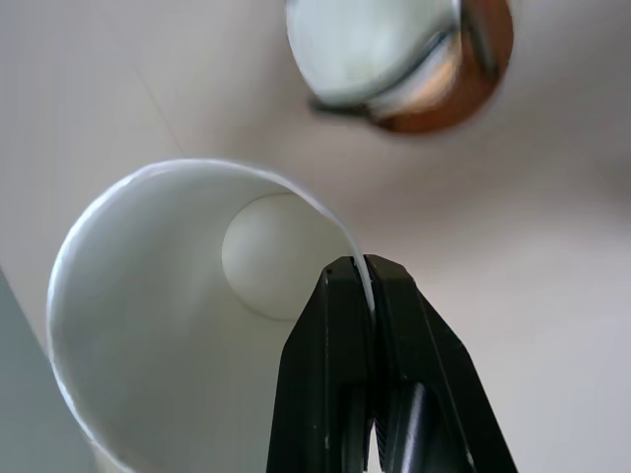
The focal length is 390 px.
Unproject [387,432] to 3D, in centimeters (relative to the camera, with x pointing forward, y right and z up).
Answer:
(6.4, 1.2, -3.2)

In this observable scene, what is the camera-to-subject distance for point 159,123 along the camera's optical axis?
367 mm

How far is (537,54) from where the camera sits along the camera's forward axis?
0.716 ft

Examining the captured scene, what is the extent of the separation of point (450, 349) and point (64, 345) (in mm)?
73

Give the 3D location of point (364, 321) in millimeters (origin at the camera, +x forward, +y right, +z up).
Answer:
(67, 9, -14)

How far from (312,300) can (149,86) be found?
0.36 metres

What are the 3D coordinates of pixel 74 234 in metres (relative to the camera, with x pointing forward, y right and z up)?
(0.074, -0.046, 0.001)

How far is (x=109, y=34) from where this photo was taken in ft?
1.23

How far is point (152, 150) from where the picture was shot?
0.38m

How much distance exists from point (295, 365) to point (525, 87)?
232 millimetres

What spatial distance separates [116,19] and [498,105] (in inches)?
13.92

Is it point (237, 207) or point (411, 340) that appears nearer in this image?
point (411, 340)

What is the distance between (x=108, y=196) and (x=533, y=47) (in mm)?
242

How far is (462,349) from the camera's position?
6.4 cm

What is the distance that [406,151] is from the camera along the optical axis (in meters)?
0.26

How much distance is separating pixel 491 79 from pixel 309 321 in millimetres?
218

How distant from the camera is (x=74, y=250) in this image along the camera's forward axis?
7.6 centimetres

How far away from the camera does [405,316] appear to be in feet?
0.22

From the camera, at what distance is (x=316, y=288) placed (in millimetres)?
75
